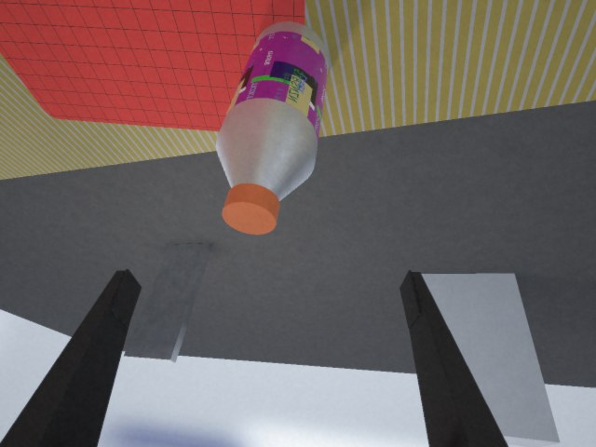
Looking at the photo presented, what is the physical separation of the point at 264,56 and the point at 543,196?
146.4 cm

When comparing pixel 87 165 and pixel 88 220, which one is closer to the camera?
pixel 87 165

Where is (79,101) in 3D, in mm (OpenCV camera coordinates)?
(-221, -124, 332)

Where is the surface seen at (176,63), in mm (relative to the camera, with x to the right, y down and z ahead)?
(-105, -139, 285)

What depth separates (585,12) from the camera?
0.217 m

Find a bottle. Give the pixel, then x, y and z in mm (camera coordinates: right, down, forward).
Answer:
(273,125), at (-14, -54, 182)

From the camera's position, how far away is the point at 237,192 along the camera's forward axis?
17.3 cm

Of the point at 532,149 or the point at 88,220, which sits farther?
the point at 88,220

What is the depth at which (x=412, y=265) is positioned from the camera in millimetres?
1868

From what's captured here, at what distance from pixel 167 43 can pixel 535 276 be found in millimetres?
2107

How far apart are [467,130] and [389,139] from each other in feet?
0.816

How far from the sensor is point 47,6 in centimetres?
25.9

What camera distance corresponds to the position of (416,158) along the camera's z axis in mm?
1222

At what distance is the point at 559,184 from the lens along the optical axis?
4.052ft

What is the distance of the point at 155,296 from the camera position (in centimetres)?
182.6

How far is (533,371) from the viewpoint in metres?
1.509

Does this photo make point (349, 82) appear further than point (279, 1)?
Yes

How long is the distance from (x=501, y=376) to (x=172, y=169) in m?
1.780
